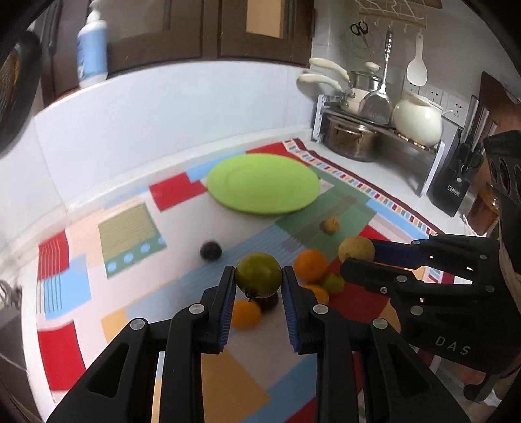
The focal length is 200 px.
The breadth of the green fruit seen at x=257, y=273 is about 2.7 cm.
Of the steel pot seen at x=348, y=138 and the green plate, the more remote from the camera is the steel pot.
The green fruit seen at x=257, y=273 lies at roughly 10.6 cm from the camera.
